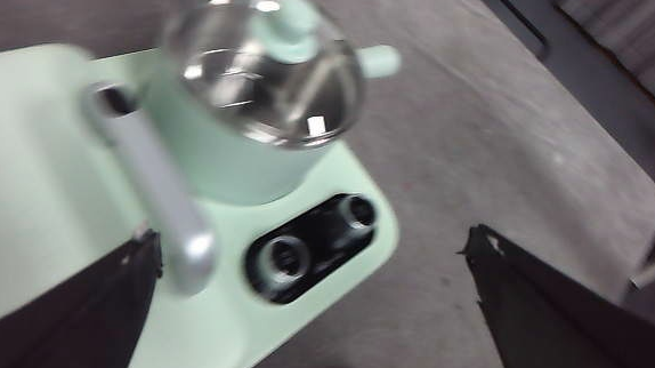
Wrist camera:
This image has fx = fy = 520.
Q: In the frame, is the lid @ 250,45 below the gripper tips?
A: No.
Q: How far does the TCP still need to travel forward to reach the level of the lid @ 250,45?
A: About 0.256m.
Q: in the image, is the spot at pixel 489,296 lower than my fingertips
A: Yes.
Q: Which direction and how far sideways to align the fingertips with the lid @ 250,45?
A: Left by 0.047m.
